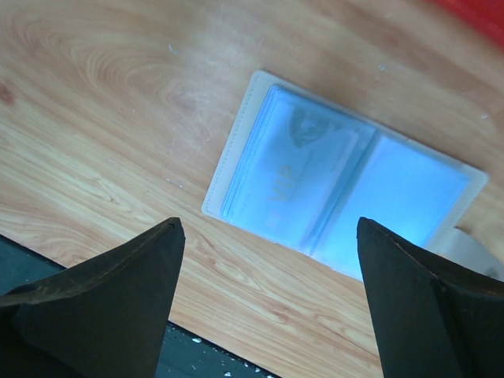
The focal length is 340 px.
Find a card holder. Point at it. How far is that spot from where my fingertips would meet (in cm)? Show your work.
Where the fingertips would meet: at (256, 228), depth ≈ 14.9 cm
Card holder: at (318, 168), depth ≈ 21.4 cm
Ahead = object depth - fingertip depth = 21.4 - 14.9 = 6.5 cm
Right of the fingertips ≈ 3.7 cm
Down from the fingertips ≈ -3.0 cm
Total distance = √(ahead² + right² + down²) = √(6.5² + 3.7² + (-3.0)²) = 8.1 cm
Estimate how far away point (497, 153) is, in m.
0.21
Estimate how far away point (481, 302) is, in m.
0.06
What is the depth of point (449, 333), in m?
0.07
